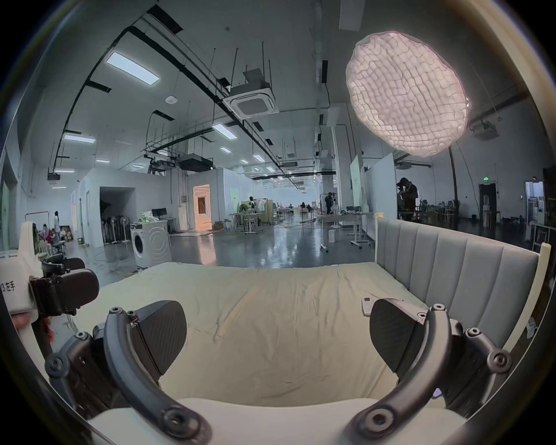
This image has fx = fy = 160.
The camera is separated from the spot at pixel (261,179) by 7.52 metres.
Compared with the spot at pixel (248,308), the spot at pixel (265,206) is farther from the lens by 6.57 metres.
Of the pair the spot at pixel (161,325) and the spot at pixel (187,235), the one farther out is the spot at pixel (187,235).
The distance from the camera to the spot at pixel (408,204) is 3.20 metres.
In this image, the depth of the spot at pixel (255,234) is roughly 5.94 metres.
